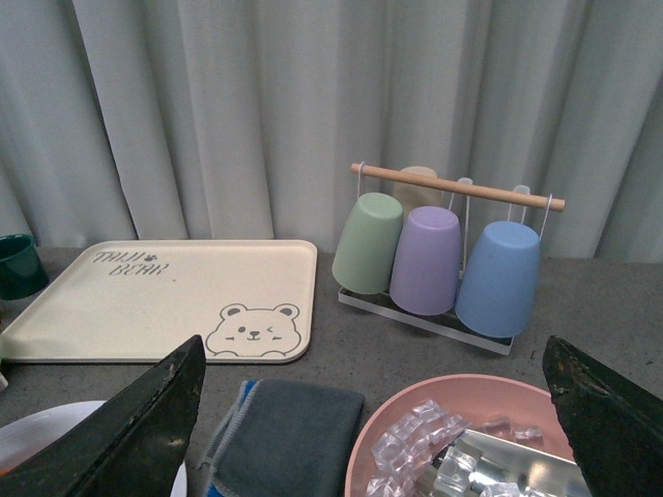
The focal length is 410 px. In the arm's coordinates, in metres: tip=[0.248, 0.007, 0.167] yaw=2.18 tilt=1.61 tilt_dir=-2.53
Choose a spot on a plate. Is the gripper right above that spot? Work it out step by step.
Plate: pixel (24, 437)
Going straight down, the gripper lands: below the picture
Offset right in the picture ≈ -0.307 m
Offset up in the picture ≈ 0.180 m
Picture right, in the arm's axes = (cos(yaw), sin(yaw)) = (cos(2.18), sin(2.18)) = (-0.572, 0.820)
Picture up, in the arm's axes = (-sin(yaw), cos(yaw)) = (-0.820, -0.572)
Move = offset right × picture right + offset up × picture up = -0.307 × (-0.572, 0.820) + 0.180 × (-0.820, -0.572) = (0.028, -0.355) m
New position = tip + move = (0.248, 0.007) + (0.028, -0.355) = (0.276, -0.348) m
Distance to move = √(0.028² + (-0.355)²) = 0.356 m
Lined up (within 0.02 m)? 0.356 ≥ 0.02, so no
